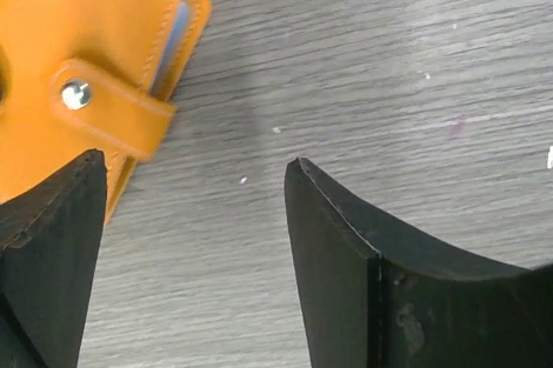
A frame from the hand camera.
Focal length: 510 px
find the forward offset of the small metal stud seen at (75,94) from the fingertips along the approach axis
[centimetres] 3.1 cm
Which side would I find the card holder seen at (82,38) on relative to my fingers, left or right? left
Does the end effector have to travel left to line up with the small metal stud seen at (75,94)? yes
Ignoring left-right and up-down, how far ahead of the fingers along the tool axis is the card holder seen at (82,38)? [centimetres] 4.6 cm
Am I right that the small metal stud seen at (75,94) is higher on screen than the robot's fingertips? yes
